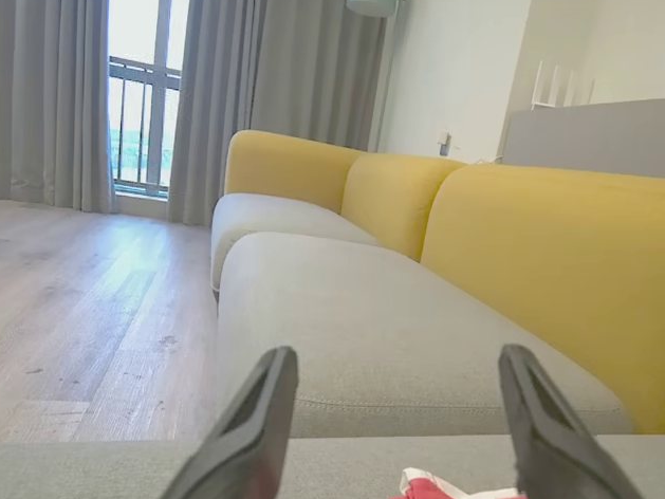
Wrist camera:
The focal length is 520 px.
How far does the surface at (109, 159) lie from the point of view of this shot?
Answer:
347.6 cm
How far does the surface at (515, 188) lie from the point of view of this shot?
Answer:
123.8 cm
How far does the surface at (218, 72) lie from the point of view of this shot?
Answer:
351.3 cm
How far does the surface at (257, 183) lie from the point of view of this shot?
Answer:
281.7 cm
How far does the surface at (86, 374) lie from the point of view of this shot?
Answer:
126.0 cm
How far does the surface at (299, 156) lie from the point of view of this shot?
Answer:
280.9 cm
